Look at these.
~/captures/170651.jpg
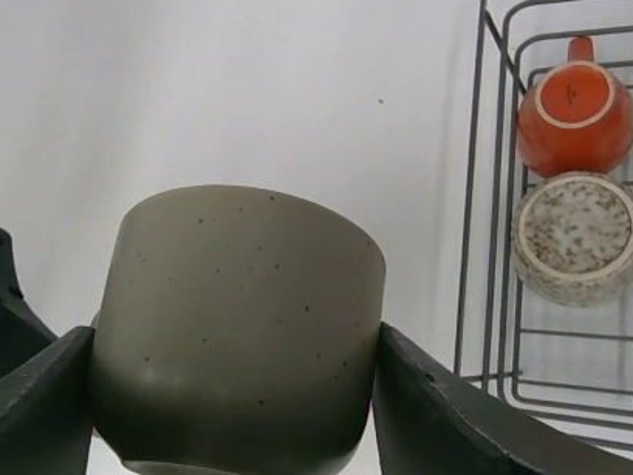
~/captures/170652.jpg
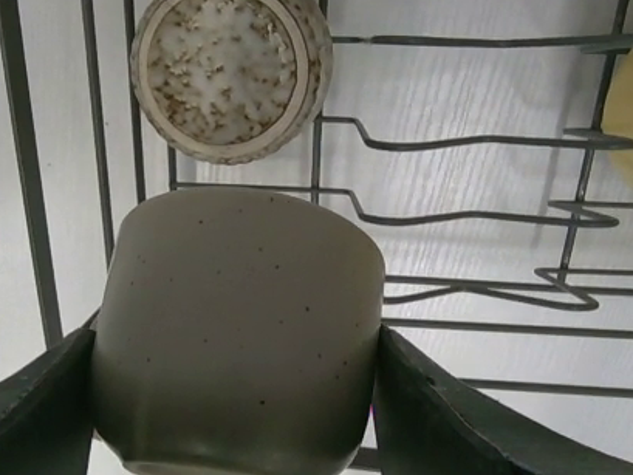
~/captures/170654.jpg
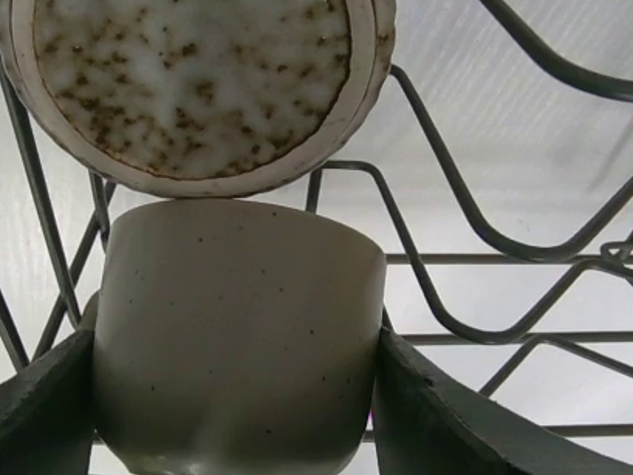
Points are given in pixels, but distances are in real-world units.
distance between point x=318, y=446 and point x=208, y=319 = 3 cm
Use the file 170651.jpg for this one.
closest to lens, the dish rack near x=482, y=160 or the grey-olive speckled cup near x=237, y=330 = the grey-olive speckled cup
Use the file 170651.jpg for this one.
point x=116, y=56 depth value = 57 cm
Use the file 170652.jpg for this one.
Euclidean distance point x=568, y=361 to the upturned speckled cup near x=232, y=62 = 23 cm
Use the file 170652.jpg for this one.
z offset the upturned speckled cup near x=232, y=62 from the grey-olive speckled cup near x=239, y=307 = 9 cm
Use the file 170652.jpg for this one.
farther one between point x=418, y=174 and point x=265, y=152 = point x=418, y=174
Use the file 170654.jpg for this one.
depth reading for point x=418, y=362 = 12 cm
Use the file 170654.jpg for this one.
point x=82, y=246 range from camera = 20 cm
